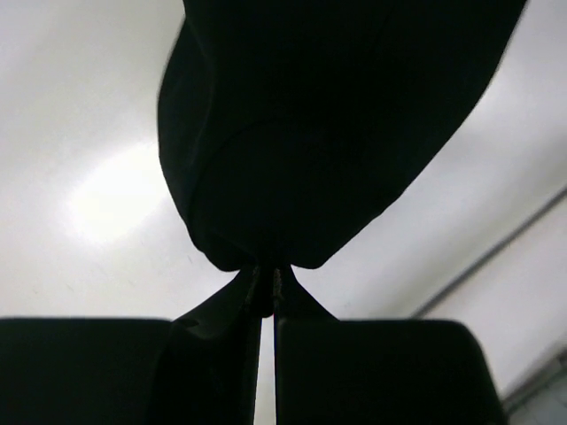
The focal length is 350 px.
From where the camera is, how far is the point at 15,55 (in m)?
0.305

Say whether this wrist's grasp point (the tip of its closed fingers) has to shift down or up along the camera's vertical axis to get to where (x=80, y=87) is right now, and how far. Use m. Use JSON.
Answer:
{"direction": "up", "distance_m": 0.137}

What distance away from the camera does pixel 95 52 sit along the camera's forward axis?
1.039 feet

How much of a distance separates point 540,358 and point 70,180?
28.82 inches

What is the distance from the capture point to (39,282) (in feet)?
1.200

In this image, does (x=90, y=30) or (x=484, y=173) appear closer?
(x=90, y=30)

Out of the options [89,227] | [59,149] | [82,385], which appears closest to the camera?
[82,385]

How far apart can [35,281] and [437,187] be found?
1.552 ft

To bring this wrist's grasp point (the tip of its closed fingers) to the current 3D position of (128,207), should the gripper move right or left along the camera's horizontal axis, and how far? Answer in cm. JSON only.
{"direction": "left", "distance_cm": 15.7}

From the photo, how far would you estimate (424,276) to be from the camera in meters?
0.474

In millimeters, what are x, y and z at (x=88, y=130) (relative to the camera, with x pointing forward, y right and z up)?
(334, -189, 83)

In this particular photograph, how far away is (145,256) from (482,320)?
0.481m

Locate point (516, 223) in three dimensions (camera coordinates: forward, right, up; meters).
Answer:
(0.482, 0.326, -0.011)

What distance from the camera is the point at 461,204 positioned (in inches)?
17.80

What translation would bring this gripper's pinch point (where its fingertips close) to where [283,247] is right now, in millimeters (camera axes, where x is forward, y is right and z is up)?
(0, 6, 3)

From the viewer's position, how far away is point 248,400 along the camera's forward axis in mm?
72

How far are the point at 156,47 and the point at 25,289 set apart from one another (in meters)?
0.286

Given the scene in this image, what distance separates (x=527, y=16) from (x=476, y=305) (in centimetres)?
37.5

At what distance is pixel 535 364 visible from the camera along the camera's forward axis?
0.574m

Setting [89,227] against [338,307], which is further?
[338,307]

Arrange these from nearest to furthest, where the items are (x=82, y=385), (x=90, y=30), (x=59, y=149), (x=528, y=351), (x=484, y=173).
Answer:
1. (x=82, y=385)
2. (x=90, y=30)
3. (x=59, y=149)
4. (x=484, y=173)
5. (x=528, y=351)

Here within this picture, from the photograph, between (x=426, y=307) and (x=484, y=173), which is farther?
(x=426, y=307)

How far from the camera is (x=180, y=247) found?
1.271 feet

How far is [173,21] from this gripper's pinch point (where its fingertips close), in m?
0.281

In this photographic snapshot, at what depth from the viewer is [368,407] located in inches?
1.14

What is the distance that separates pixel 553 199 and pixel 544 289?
0.143m

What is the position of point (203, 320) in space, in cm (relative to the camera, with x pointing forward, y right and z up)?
(7.6, -1.7, -2.3)
